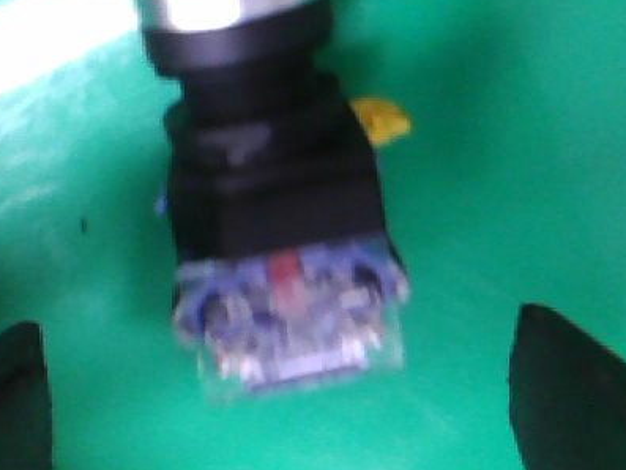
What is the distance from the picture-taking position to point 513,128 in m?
0.147

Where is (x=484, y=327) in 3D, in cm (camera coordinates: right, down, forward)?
(3.4, 1.8, 16.1)

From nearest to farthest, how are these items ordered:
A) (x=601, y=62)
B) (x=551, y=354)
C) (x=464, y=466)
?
1. (x=551, y=354)
2. (x=601, y=62)
3. (x=464, y=466)

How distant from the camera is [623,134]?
0.492ft

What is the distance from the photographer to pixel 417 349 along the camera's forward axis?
0.531 feet

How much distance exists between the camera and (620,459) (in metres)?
0.089

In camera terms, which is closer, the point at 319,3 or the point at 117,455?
the point at 319,3

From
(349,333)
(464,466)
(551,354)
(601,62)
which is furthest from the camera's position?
(464,466)

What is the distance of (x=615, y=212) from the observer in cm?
15.5

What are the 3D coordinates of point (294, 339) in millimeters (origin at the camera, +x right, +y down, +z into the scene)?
(-3, 16, 124)

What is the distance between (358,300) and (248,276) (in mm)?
18

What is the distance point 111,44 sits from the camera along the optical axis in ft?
0.442

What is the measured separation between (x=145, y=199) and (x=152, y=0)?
0.051 meters

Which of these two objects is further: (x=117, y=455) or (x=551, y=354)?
(x=117, y=455)

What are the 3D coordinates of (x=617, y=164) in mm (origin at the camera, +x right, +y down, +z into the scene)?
(58, -14, 152)

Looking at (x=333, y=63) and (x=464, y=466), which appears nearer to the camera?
(x=333, y=63)

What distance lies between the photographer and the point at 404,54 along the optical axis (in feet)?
0.461

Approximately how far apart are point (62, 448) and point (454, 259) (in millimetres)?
88

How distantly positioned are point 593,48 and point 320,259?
6.8cm

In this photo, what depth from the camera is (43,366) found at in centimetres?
10.9

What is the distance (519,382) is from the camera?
0.117m

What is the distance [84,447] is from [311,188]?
0.083 m

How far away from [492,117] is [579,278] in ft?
0.126
